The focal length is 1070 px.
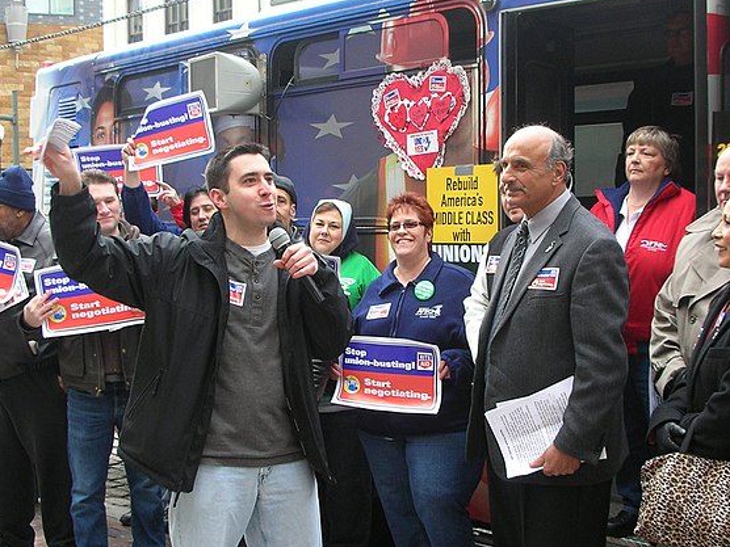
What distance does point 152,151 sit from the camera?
577 centimetres

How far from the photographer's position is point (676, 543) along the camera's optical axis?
377 cm

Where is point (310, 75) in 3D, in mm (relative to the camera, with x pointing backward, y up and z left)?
(-6289, 1163, 320)

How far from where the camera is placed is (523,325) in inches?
155

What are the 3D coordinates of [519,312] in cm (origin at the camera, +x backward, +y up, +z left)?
(-396, -15, -57)

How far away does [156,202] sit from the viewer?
705cm

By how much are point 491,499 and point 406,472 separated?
1162 millimetres

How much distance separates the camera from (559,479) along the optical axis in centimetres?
386

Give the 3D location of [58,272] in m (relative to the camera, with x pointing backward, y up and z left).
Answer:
(-5.37, 0.01, 1.54)

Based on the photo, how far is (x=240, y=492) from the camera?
3805mm

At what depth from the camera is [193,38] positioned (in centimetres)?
716

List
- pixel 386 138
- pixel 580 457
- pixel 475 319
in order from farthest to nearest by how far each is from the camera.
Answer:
1. pixel 386 138
2. pixel 475 319
3. pixel 580 457

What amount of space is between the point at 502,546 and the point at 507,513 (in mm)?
143

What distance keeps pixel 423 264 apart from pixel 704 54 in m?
1.64

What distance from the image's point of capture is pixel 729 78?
4.57 meters

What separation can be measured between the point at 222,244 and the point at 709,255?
1.98 meters

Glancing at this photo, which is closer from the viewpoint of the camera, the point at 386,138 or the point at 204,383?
the point at 204,383

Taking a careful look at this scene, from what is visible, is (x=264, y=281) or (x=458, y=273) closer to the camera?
(x=264, y=281)

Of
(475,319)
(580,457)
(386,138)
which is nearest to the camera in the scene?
(580,457)

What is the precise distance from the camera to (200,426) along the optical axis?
12.3ft

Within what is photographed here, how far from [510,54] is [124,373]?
2.49 meters

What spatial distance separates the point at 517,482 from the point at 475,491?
1521mm
